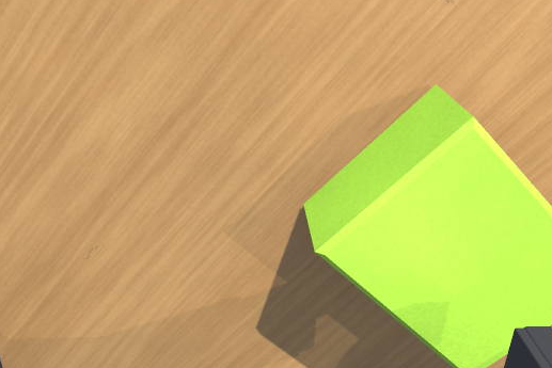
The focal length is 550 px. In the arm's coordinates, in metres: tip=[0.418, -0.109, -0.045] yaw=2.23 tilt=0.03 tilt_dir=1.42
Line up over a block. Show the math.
Block: pixel (450, 236)
Where the gripper would land: (249, 248)
Error right in the image: about 0.039 m
Error up in the image: about 0.016 m
Image right, in the arm's axes = (cos(yaw), sin(yaw)) = (cos(2.23), sin(2.23)) = (-0.612, 0.790)
Image up, in the arm's axes = (-sin(yaw), cos(yaw)) = (-0.790, -0.612)
Move = error right * image right + error up * image up = 0.039 * (-0.612, 0.790) + 0.016 * (-0.790, -0.612) = (-0.037, 0.021) m
Target = tip + move = (0.418, -0.109) + (-0.037, 0.021) = (0.381, -0.088) m
Distance to move = sqrt((-0.037)^2 + 0.021^2) = 0.043 m
Lined up before the move (within 0.02 m)? 0.043 >= 0.02, so no
